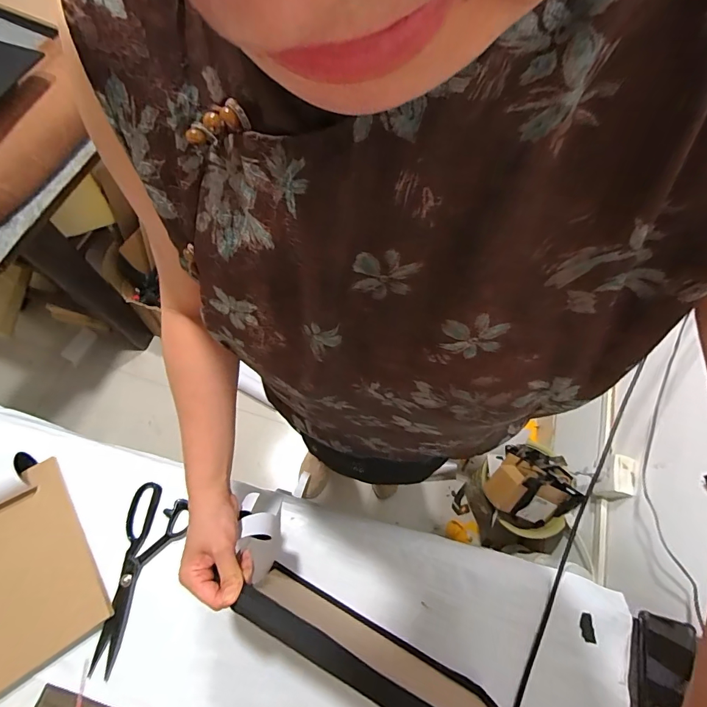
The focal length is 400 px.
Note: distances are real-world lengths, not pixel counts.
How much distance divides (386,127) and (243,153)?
0.075 metres

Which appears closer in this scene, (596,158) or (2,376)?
(596,158)

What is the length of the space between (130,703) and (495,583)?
54.1 centimetres

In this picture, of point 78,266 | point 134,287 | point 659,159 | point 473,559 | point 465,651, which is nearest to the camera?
point 659,159

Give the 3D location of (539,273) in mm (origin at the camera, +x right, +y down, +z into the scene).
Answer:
(87, -37, 184)

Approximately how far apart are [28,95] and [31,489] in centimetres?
76.2

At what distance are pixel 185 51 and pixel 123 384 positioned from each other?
1.478 metres

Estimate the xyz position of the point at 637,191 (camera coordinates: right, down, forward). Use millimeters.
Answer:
(105, -60, 147)

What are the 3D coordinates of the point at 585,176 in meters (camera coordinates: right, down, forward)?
(0.091, -0.069, 0.155)

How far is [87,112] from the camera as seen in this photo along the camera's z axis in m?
0.884

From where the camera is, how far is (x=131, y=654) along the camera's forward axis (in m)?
0.549

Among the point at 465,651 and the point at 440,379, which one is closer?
the point at 440,379

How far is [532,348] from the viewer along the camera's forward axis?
214 millimetres

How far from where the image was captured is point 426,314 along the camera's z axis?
0.214 metres

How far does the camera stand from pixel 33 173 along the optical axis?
0.824 metres

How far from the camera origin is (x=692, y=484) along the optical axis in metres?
0.735

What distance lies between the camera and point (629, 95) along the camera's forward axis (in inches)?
5.34

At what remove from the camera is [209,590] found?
1.314ft

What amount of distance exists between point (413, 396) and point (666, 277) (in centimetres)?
14.6

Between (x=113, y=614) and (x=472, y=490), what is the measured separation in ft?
3.519

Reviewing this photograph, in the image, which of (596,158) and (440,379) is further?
(440,379)

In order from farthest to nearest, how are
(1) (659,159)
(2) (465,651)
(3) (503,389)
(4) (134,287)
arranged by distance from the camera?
(4) (134,287), (2) (465,651), (3) (503,389), (1) (659,159)

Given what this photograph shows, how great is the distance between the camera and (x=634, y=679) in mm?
568
